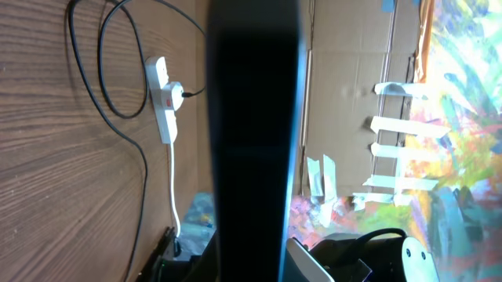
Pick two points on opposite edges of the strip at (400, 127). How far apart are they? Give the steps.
True span ≈ 32.7 cm
Endpoints: (371, 124), (446, 132)
Apparent span = √((446 − 371)² + (132 − 124)²) = 75 px
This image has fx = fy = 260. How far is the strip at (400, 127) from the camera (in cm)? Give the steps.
Depth = focal length × true span / apparent span = 260 × 32.7 / 75 = 113.4 cm
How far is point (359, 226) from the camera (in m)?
1.171
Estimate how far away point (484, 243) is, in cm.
118.7
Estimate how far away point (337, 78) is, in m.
1.015
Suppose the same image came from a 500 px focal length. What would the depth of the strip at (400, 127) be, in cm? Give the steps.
Depth = focal length × true span / apparent span = 500 × 32.7 / 75 = 218.0 cm
